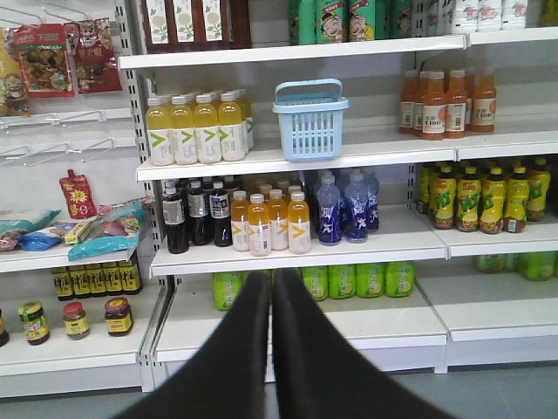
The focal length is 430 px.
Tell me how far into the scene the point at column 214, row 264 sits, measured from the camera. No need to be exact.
That's 1.28m.
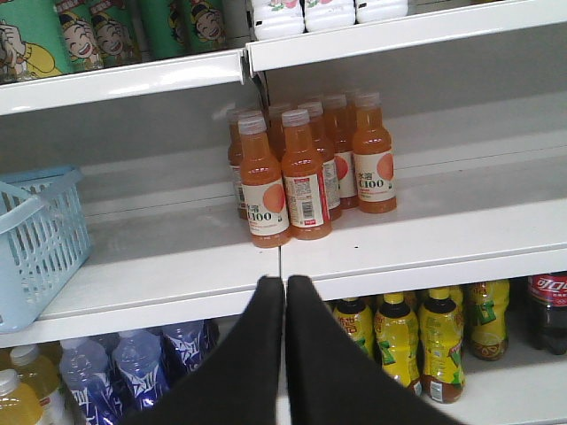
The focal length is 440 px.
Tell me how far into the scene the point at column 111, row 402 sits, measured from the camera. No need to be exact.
That's 0.73m.
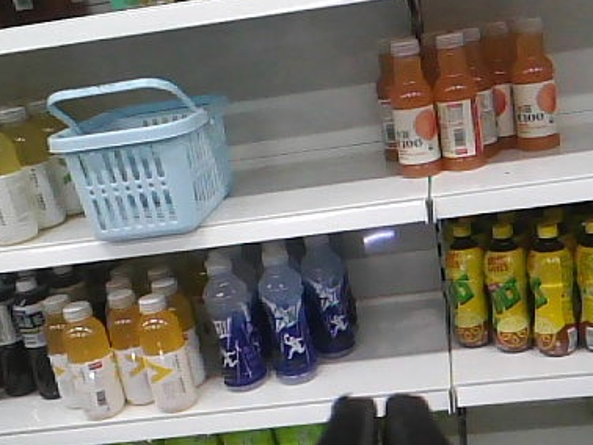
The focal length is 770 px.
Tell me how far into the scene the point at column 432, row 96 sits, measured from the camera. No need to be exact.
That's 1.07m.
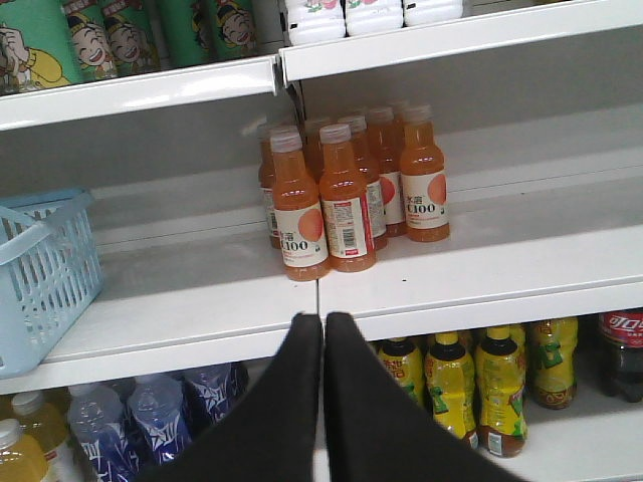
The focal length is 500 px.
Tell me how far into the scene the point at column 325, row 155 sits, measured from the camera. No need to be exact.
That's 0.65m.
